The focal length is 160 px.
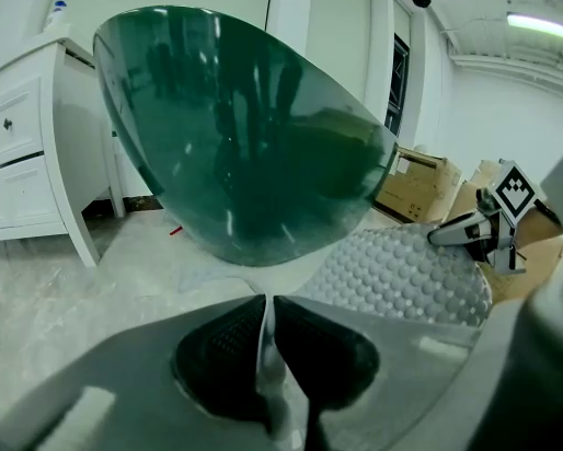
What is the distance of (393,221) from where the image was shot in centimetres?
115.4

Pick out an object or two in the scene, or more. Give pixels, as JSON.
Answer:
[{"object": "mat", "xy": [267, 354]}, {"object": "white cabinet", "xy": [1, 151]}]

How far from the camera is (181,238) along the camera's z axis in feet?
2.114

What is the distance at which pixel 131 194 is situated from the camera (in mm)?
707

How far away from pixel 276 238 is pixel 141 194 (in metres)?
0.843

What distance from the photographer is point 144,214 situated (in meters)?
0.746

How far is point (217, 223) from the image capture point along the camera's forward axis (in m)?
0.384

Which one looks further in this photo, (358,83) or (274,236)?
(358,83)

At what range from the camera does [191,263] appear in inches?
21.15

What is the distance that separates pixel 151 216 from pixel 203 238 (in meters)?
0.564

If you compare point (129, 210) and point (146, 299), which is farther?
point (129, 210)

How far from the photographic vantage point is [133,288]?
1.262ft

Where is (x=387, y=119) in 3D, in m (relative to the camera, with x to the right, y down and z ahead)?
(1.323, -1.264, 1.629)

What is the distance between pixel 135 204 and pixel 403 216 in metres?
1.794

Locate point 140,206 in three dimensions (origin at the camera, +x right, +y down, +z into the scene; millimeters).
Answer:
(-811, -102, 758)

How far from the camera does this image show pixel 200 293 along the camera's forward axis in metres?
0.445

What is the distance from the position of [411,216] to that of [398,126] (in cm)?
138.9

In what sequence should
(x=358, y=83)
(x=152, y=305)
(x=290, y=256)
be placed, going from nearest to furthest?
1. (x=152, y=305)
2. (x=290, y=256)
3. (x=358, y=83)
